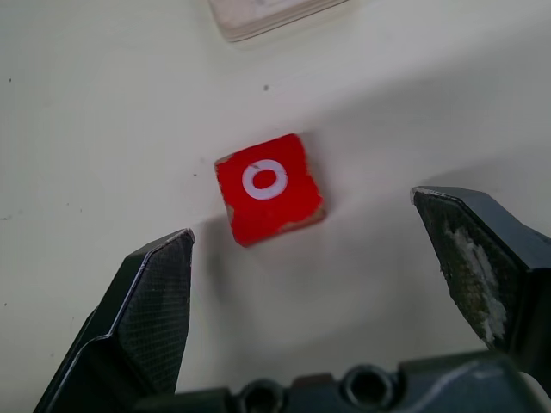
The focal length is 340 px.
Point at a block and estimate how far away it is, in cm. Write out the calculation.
Location: (269, 187)
Edges: (254, 145), (283, 232)
Span in the image = √((283 − 254)² + (232 − 145)²) = 92 px
Real span ≈ 3.0 cm
Distance from the camera = focal length × real span ÷ span in the image = 340 × 3.0 ÷ 92 = 11.1 cm
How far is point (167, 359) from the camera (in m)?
0.08
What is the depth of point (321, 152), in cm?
11.3
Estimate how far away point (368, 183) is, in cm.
10.9
